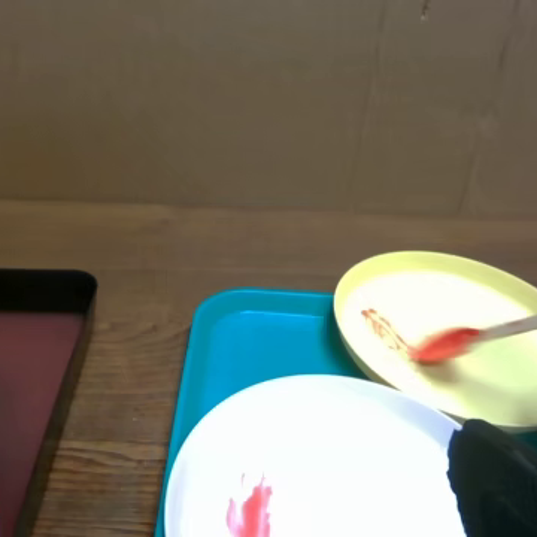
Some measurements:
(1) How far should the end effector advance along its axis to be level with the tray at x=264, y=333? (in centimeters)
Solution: 26.1 cm.
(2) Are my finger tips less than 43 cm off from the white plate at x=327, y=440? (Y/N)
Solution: Y.
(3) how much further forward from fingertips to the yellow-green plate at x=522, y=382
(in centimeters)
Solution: 20.3 cm.
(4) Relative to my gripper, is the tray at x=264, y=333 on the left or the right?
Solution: Right.
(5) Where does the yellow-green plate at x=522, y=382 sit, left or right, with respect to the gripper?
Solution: Right.
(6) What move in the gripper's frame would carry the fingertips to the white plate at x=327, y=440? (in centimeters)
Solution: Right by 6.7 cm, down by 15.0 cm and forward by 14.8 cm.
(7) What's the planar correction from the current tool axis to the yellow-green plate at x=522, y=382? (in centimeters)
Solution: Right by 21.8 cm and down by 15.1 cm.
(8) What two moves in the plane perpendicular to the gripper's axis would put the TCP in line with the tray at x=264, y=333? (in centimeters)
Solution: Right by 3.8 cm and down by 14.7 cm.
